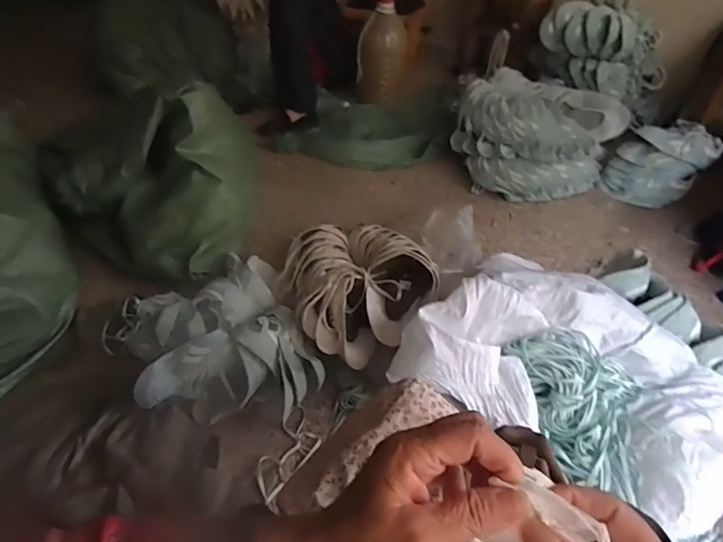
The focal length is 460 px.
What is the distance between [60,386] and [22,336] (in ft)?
0.458

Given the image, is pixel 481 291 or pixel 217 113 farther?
pixel 217 113

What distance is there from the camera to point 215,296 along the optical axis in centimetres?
99.8

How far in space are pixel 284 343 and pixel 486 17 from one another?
191.5cm

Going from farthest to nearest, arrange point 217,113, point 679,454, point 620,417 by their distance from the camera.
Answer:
point 217,113 → point 620,417 → point 679,454

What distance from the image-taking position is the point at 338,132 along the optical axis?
1807 millimetres

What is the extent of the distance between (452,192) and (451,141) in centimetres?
19.3

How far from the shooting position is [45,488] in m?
0.857

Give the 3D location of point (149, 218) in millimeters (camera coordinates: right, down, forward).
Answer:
(-546, -135, 1176)

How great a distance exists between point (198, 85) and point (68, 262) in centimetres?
54.2

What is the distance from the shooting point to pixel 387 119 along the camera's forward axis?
1.890 metres

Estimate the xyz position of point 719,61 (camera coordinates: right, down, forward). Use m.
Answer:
(1.261, -0.739, 1.660)

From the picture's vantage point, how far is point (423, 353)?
0.797 m

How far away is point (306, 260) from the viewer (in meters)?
1.160

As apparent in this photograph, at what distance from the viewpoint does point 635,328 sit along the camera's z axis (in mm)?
904

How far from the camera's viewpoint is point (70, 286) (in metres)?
1.078

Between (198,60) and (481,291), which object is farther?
(198,60)

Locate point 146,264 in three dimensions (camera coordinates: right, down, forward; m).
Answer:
(-0.550, -0.018, 1.165)

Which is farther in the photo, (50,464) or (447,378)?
(50,464)

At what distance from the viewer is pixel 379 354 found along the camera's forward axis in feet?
3.355

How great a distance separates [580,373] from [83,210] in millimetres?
1230

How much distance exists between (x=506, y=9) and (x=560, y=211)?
110.1 cm

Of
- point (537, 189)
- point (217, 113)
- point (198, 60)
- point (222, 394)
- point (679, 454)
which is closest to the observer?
point (679, 454)
